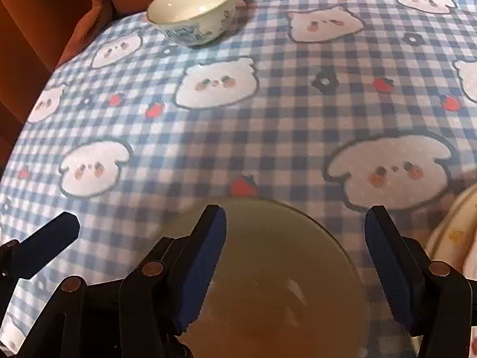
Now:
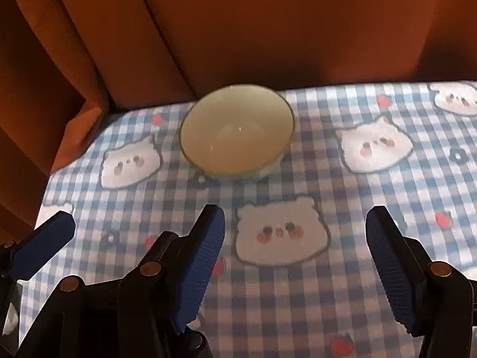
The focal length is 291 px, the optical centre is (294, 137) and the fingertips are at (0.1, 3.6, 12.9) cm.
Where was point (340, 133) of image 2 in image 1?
[293, 14]
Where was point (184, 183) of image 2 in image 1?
[153, 55]
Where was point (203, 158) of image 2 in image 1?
[160, 16]
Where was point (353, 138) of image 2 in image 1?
[303, 18]
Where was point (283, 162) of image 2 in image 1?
[235, 35]
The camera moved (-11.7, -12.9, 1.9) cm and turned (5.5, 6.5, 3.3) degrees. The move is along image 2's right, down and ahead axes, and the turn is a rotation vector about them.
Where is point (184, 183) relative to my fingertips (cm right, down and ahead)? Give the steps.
In image 1: (153, 55)
Lens distortion: too large to triangulate
Depth ≈ 34.3 cm
Right of the camera ≈ -13.7 cm
Down from the camera ≈ 5.7 cm
From the fingertips = (right, down, depth) - fingertips = (-13.7, 5.7, 34.3) - (0.1, 3.6, 12.9) = (-13.8, 2.1, 21.4) cm
Is that point where the fingertips would close? no
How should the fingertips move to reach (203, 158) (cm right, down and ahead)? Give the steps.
In image 1: (160, 16)
Lens distortion: too large to triangulate
Depth ≈ 31.0 cm
Right of the camera ≈ -10.0 cm
Down from the camera ≈ 2.3 cm
From the fingertips = (right, down, depth) - fingertips = (-10.0, 2.3, 31.0) - (0.1, 3.6, 12.9) = (-10.1, -1.3, 18.1) cm
Is that point where the fingertips would close? no
